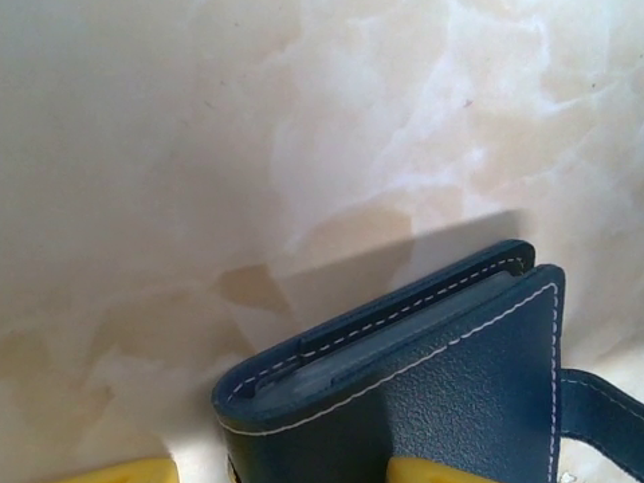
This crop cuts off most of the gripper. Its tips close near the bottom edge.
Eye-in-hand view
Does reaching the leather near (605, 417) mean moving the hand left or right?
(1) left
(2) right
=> 2
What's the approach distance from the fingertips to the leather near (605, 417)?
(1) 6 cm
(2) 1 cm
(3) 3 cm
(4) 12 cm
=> 3
